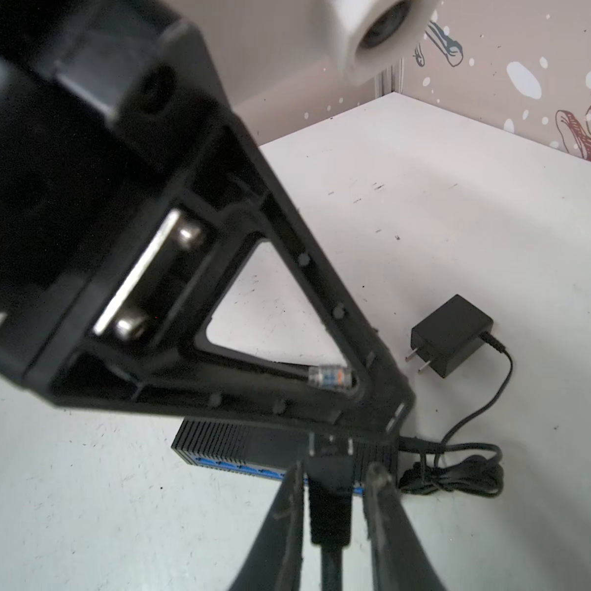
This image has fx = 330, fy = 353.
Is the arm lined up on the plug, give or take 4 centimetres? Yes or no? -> No.
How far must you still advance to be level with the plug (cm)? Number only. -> 13.7
